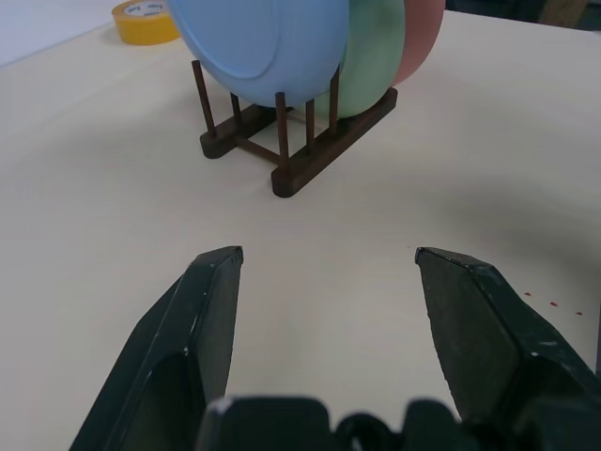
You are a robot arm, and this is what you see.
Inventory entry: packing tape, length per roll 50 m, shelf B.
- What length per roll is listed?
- The listed length is 50 m per roll.
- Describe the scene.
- A dark gripper with two open jaws is over a pale tabletop. Ahead of it, a dark brown rack holds blue, green and pink plates. A roll of yellow tape lies near the top left.
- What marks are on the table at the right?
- There are a few small reddish dots on the pale surface.
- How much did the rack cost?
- Can't tell from the photo.
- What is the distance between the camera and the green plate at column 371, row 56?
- In this image, the depth of the green plate at column 371, row 56 is roughly 30.7 centimetres.
